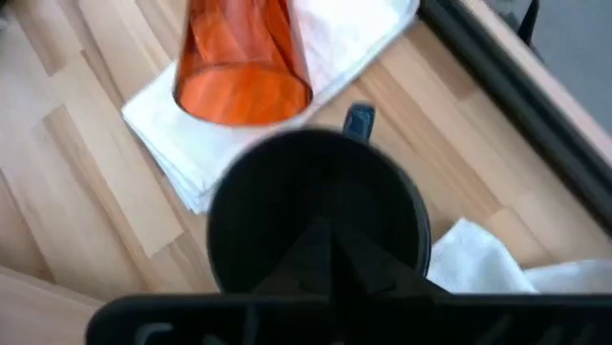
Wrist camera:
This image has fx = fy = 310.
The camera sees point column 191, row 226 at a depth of twenty-six centimetres.
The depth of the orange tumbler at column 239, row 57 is seventeen centimetres.
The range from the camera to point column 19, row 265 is thirty centimetres.
